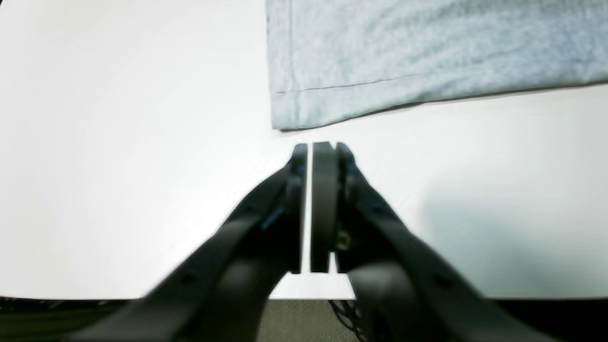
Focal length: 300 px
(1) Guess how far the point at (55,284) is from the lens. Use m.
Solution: approximately 0.248 meters
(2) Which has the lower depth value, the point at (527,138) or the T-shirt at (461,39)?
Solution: the point at (527,138)
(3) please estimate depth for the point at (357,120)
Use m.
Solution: approximately 0.219 meters
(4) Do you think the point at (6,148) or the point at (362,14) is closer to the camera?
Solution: the point at (362,14)
